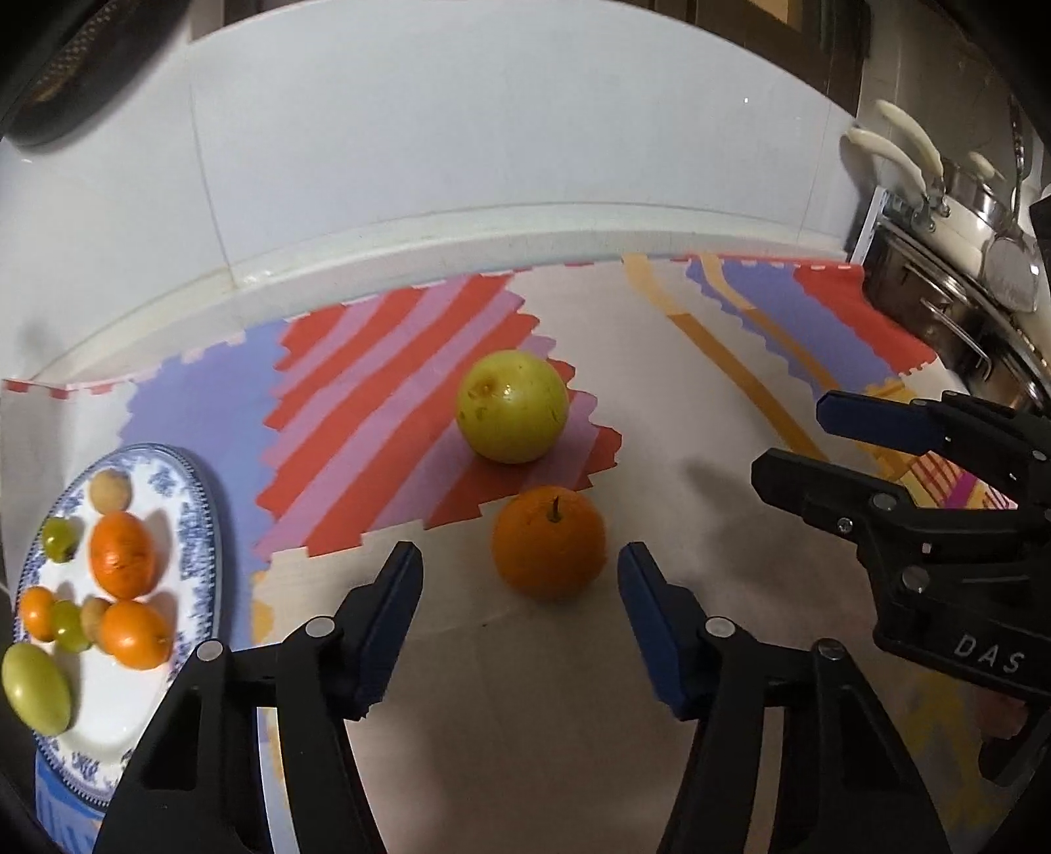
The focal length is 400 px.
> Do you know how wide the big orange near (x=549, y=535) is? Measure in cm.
3.8 cm.
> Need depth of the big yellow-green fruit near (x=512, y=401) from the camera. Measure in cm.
15.6 cm.
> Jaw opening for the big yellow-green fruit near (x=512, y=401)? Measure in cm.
4.7 cm.
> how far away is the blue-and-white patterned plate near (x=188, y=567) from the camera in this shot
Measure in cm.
12.9 cm.
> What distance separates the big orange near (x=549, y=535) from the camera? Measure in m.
0.126 m.
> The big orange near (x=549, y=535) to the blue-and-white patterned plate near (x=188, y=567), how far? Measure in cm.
16.0 cm.
